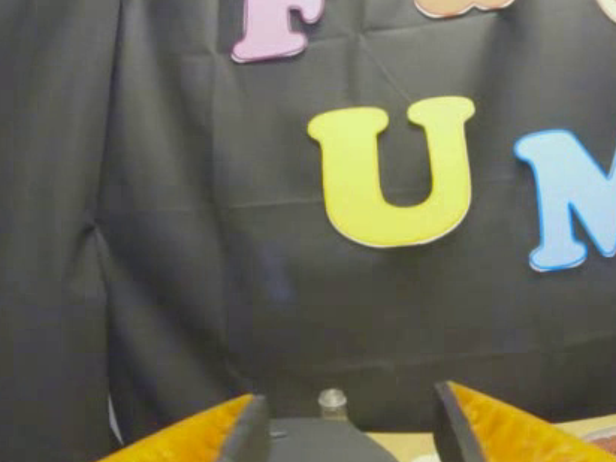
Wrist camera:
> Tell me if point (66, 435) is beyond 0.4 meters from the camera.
Yes.
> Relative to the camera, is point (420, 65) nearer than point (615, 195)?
No.
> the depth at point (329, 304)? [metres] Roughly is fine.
0.97 meters.
